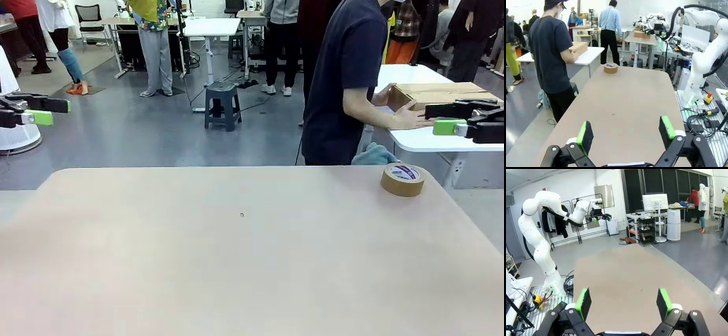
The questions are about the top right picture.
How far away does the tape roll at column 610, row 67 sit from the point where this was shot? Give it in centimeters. Approximately 95.8 cm.
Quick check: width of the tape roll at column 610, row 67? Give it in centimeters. I'd estimate 10.5 cm.
